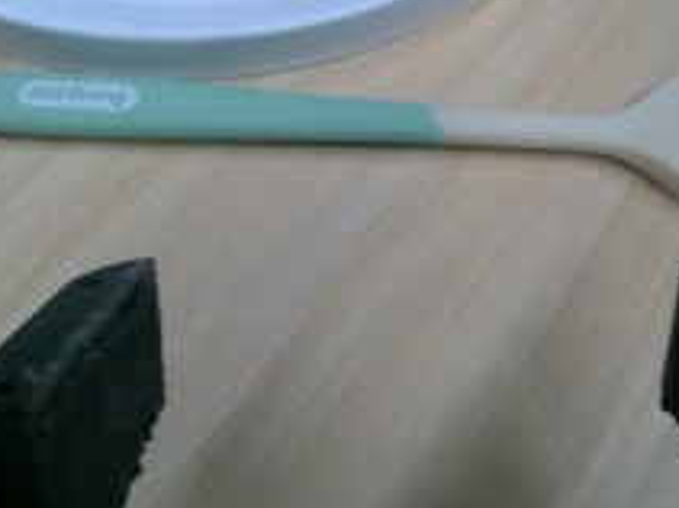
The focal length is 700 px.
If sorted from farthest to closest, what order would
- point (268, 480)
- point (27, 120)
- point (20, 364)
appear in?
point (27, 120) > point (268, 480) > point (20, 364)

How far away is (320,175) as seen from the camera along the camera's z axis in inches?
5.86

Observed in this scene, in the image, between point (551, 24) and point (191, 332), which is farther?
point (551, 24)

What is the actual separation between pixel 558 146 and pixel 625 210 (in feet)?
0.065

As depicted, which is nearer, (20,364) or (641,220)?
(20,364)

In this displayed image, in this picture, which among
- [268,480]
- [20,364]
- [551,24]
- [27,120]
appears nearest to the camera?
[20,364]

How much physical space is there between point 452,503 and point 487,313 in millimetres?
37

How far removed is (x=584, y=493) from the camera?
0.397 feet

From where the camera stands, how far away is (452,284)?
5.46 inches

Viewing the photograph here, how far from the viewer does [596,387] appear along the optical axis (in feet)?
0.426

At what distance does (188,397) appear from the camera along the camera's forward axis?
12.7 centimetres

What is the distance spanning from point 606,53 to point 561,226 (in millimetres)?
53

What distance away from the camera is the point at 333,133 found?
14.9 centimetres

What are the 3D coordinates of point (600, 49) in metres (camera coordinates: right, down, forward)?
(0.064, -0.050, 0.169)

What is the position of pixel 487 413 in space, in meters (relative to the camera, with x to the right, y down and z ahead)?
(0.027, 0.029, 0.127)

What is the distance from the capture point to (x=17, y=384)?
0.221 feet

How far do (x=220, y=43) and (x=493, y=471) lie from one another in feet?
0.340

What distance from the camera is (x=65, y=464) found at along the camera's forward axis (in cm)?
6.9

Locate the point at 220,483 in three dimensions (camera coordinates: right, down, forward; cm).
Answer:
(-2.0, 3.9, 12.0)

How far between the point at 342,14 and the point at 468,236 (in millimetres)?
57

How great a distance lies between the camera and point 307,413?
126mm

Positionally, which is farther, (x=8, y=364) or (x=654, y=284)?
(x=654, y=284)

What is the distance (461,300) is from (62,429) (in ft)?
0.281
